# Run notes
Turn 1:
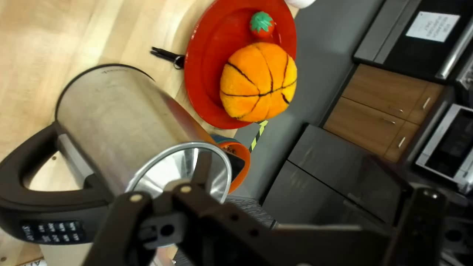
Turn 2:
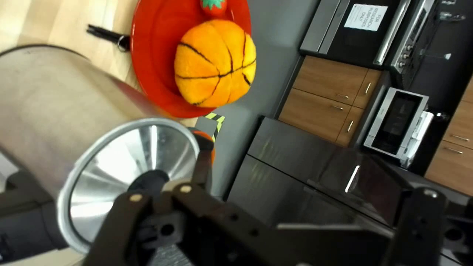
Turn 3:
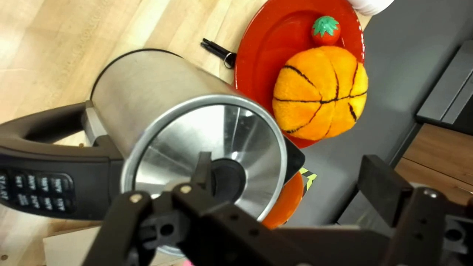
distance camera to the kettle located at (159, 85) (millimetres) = 192
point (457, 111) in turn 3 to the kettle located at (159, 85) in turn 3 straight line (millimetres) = 3111
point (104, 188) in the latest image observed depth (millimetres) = 156
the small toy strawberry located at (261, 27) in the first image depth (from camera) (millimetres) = 468
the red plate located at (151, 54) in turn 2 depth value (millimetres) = 409
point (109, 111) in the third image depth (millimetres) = 214
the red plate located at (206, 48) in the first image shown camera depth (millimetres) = 453
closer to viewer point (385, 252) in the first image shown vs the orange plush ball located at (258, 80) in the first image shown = point (385, 252) in the first image shown
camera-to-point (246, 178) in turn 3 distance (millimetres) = 189
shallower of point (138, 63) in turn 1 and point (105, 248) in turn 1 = point (105, 248) in turn 1
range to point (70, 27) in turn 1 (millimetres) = 336
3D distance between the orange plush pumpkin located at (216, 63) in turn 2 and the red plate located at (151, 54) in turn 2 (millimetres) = 100
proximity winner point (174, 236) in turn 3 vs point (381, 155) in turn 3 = point (174, 236) in turn 3
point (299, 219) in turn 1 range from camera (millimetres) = 2393
